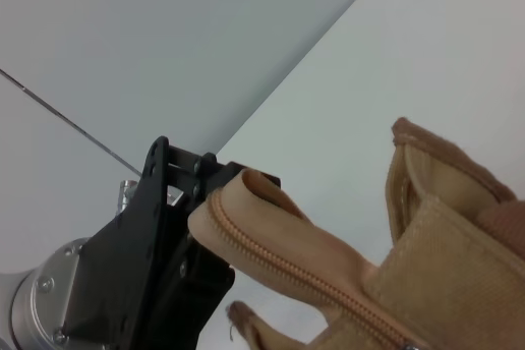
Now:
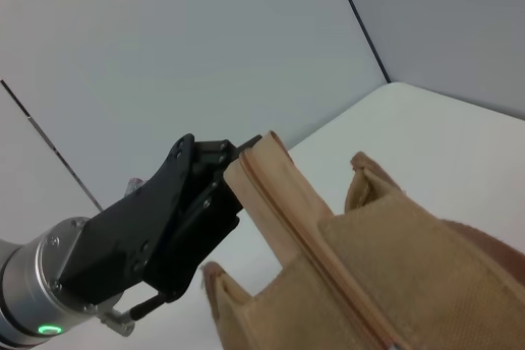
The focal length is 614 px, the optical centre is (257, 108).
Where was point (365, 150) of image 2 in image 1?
[387, 46]
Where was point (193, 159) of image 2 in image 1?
moved
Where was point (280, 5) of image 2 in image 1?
out of view
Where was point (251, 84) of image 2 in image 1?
[249, 0]
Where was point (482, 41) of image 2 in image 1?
out of view
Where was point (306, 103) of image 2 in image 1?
[311, 5]
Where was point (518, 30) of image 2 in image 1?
out of view
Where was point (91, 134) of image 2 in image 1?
[94, 94]
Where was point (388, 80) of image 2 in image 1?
out of view
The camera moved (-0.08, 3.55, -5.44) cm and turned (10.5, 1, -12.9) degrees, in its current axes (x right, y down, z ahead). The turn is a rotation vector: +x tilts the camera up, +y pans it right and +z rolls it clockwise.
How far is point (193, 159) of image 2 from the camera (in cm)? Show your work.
Match in image 1: it moved, so can't triangulate
Estimated depth: about 33.8 cm
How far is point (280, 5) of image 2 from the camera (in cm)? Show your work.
Match in image 1: out of view, so can't triangulate
Estimated depth: about 76.5 cm
